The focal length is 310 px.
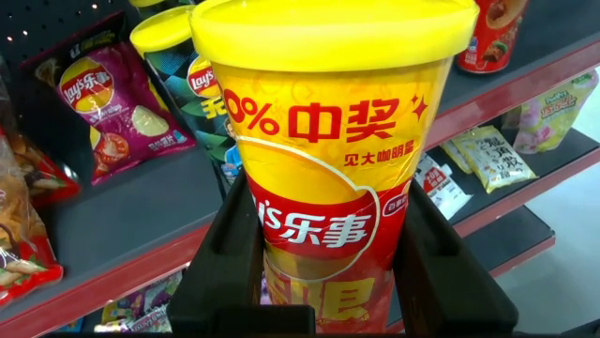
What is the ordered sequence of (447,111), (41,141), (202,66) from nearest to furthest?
(202,66)
(447,111)
(41,141)

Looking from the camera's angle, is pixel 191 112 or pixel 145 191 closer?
pixel 191 112

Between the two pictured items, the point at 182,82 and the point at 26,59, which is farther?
the point at 26,59

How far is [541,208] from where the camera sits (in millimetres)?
1236

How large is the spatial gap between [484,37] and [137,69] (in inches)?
19.50

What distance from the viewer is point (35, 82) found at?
1.617ft

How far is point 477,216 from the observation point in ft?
2.479

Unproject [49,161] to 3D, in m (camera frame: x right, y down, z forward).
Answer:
(-0.395, -0.020, 0.489)

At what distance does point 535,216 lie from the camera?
109.7 centimetres

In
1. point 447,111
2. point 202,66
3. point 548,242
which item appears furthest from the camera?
point 548,242

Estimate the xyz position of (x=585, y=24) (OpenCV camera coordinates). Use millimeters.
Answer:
(424, -219, 444)

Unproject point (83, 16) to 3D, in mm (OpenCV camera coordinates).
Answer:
(-320, -238, 460)

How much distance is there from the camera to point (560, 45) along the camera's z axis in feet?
1.401

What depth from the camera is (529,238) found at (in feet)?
3.489

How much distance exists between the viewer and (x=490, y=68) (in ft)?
1.342

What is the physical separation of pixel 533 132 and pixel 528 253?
1.681 feet

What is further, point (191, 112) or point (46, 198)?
point (46, 198)

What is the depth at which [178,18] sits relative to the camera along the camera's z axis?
26.7 cm

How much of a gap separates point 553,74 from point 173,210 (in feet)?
1.801

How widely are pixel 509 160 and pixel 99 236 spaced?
0.917 meters

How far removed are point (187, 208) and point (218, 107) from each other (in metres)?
0.161

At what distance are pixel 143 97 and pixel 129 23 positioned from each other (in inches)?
4.41

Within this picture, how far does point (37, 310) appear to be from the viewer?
0.375 m
